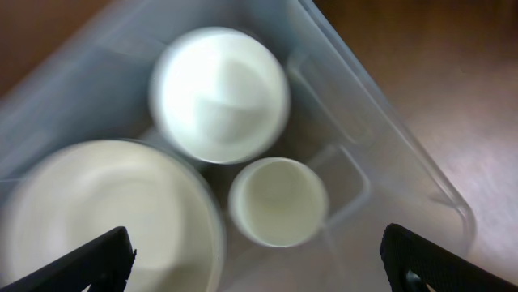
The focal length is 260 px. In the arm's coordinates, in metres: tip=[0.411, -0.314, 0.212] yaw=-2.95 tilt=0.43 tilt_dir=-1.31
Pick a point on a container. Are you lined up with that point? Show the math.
Container: pixel (78, 102)
Going straight down, the gripper lands at: (264, 170)
Offset right in the image ≈ -0.159 m
Offset up in the image ≈ 0.067 m
Image right, in the arm's axes = (cos(yaw), sin(yaw)) = (cos(-2.95), sin(-2.95)) = (-0.982, -0.190)
Image up, in the arm's axes = (-sin(yaw), cos(yaw)) = (0.190, -0.982)
Move = offset right · image right + offset up · image up = -0.159 · (-0.982, -0.190) + 0.067 · (0.190, -0.982) = (0.169, -0.036) m
Target = tip + move = (0.411, -0.314) + (0.169, -0.036) = (0.580, -0.350) m
Length of the move = √(0.169² + (-0.036)²) = 0.173 m
Lined up (within 0.02 m)? 0.173 ≥ 0.02, so no
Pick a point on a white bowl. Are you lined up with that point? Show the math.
White bowl: pixel (220, 92)
Going straight down, the gripper lands at: (264, 170)
Offset right in the image ≈ -0.048 m
Offset up in the image ≈ 0.086 m
Image right, in the arm's axes = (cos(yaw), sin(yaw)) = (cos(-2.95), sin(-2.95)) = (-0.982, -0.190)
Image up, in the arm's axes = (-sin(yaw), cos(yaw)) = (0.190, -0.982)
Move = offset right · image right + offset up · image up = -0.048 · (-0.982, -0.190) + 0.086 · (0.190, -0.982) = (0.063, -0.075) m
Target = tip + move = (0.411, -0.314) + (0.063, -0.075) = (0.474, -0.389) m
Length of the move = √(0.063² + (-0.075)²) = 0.098 m
Lined up (within 0.02 m)? 0.098 ≥ 0.02, so no
